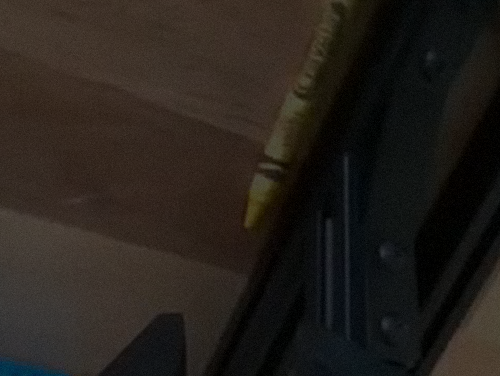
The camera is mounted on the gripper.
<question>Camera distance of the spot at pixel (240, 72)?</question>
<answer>Roughly 0.204 meters from the viewpoint.</answer>
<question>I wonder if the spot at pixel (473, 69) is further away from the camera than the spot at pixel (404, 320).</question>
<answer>Yes</answer>
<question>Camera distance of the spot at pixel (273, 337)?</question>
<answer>I'd say 0.221 meters.</answer>
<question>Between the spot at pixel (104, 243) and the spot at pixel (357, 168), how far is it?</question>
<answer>They're about 0.080 meters apart.</answer>
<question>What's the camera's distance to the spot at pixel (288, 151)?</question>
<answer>That's 0.216 meters.</answer>
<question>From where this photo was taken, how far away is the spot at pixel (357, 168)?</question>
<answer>0.200 meters, roughly.</answer>
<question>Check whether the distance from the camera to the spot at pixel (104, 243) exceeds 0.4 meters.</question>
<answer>No</answer>
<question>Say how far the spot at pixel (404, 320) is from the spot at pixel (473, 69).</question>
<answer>Close to 0.085 meters.</answer>
